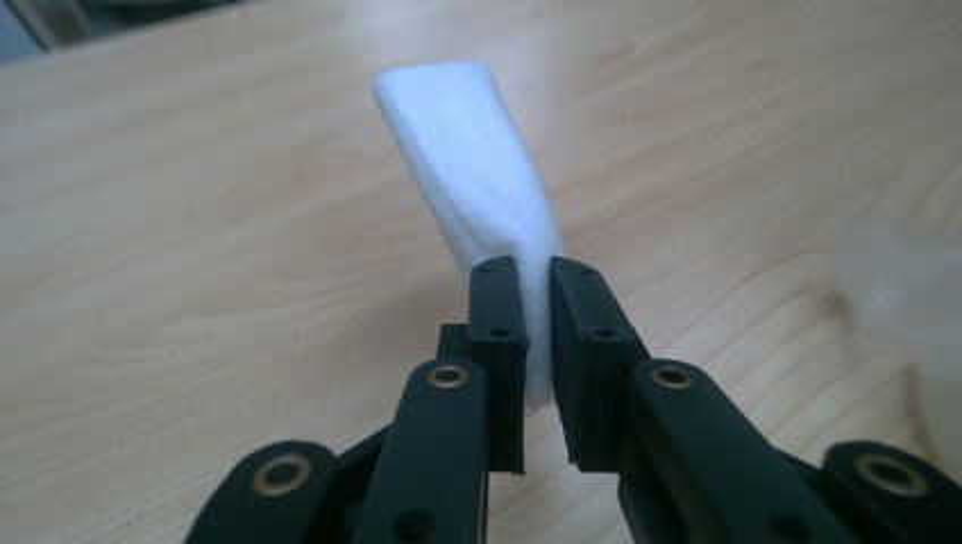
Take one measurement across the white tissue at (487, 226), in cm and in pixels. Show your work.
True size ≈ 2.2 cm
Endpoints: (451, 244), (547, 198)
Size in pixels = √((547 - 451)² + (244 - 198)²) = 106 px
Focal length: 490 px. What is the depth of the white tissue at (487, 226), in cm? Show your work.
Distance = focal length × true size / size in pixels = 490 × 2.2 / 106 = 10.2 cm
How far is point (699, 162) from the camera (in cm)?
21.8
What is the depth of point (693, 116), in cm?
23.8
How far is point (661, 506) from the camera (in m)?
0.065
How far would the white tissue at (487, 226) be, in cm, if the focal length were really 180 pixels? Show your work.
Distance = focal length × true size / size in pixels = 180 × 2.2 / 106 = 3.7 cm
